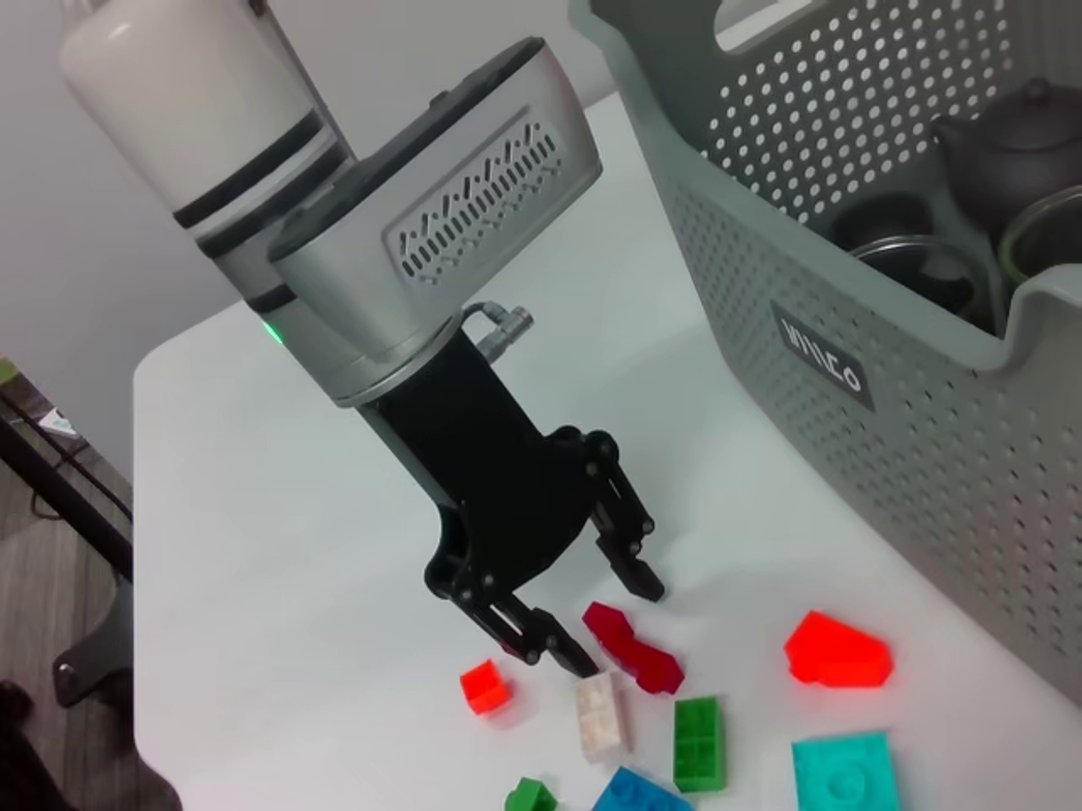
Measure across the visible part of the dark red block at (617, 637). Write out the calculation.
True span ≈ 5.1 cm
Opposite edges: (585, 609), (677, 689)
Apparent span = √((677 − 585)² + (689 − 609)²) = 122 px
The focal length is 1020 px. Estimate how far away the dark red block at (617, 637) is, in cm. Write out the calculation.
Depth = focal length × true span / apparent span = 1020 × 5.1 / 122 = 42.6 cm
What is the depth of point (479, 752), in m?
0.41
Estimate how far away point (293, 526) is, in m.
0.56
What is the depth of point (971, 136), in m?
0.51
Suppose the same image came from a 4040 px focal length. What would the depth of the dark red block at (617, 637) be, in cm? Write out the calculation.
Depth = focal length × true span / apparent span = 4040 × 5.1 / 122 = 168.9 cm
